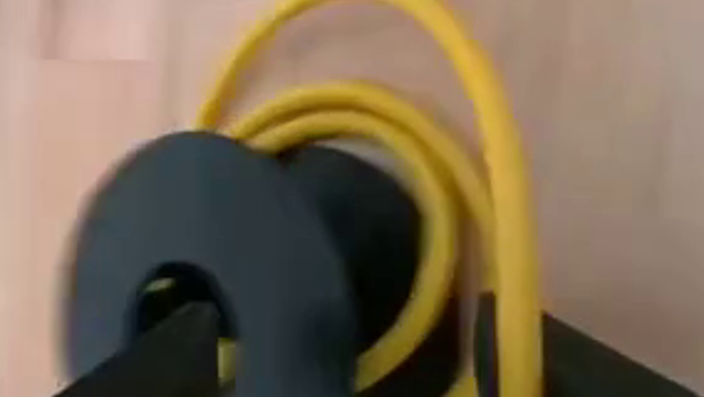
What is the distance between the camera and the spot at (40, 189)? [centimeters] 20.3
What is the distance between the camera and the spot at (120, 259)? [centimeters] 14.0
What is the distance between the camera and the spot at (546, 239)? [centimeters] 13.0
What is the distance between the camera and the spot at (38, 157)? [centimeters] 20.5
